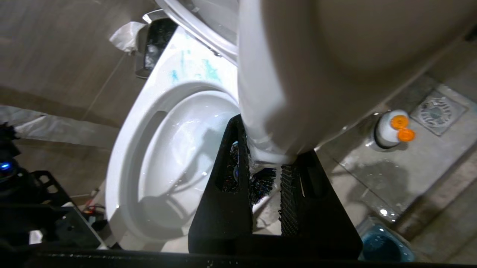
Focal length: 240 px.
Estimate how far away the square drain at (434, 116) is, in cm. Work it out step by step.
True size ≈ 10.3 cm
Endpoints: (426, 128), (448, 97)
Size in pixels = √((448 - 426)² + (128 - 97)²) = 38 px
Distance from the camera = focal length · true size / size in pixels = 240 · 10.3 / 38 = 65.1 cm
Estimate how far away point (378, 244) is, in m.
0.555
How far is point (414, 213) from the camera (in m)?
0.636
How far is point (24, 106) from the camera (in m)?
0.703
